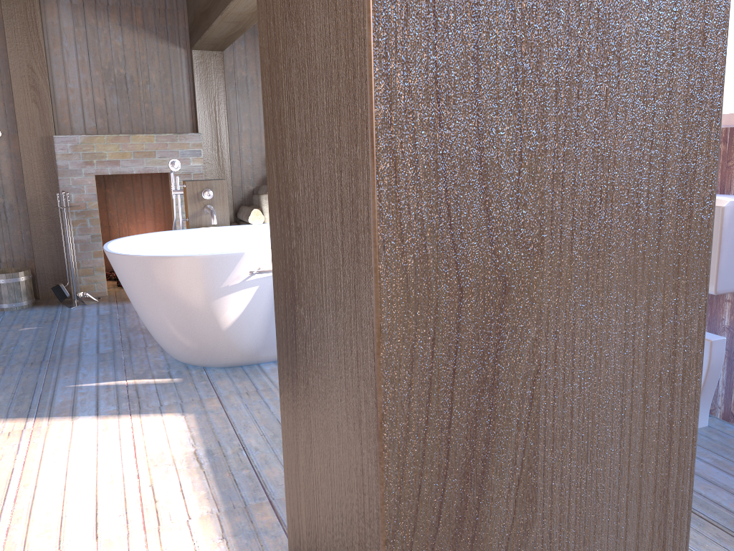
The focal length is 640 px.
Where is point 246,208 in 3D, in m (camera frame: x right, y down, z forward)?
(-1.04, -0.58, 5.50)

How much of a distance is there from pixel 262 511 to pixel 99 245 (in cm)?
378

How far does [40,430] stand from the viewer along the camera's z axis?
2670mm

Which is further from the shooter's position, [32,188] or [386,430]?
[32,188]

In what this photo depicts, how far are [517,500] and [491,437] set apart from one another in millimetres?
53

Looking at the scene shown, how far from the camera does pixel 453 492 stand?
0.40m

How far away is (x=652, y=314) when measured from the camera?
43cm

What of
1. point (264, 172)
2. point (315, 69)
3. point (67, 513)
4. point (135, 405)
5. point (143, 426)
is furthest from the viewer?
point (264, 172)

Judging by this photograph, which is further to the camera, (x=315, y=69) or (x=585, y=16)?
(x=315, y=69)

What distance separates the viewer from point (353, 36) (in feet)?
1.14

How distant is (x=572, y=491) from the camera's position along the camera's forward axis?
0.43 metres

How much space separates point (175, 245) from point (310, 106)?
12.4ft

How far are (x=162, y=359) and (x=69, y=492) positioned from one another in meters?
1.42

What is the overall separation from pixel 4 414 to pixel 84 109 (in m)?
3.09

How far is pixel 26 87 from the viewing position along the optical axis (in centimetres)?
489

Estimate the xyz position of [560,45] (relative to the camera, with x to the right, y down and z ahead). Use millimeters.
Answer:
(113, -134, 371)

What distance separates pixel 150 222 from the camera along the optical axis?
6607 millimetres

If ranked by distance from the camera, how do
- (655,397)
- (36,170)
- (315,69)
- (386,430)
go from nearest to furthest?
(386,430) → (315,69) → (655,397) → (36,170)

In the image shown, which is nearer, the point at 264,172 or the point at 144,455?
the point at 144,455

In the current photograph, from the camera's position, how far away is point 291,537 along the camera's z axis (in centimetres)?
63

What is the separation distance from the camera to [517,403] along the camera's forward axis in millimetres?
403

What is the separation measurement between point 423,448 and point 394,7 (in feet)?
0.82

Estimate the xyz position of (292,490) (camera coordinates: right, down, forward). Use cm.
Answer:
(-7, 20, 60)
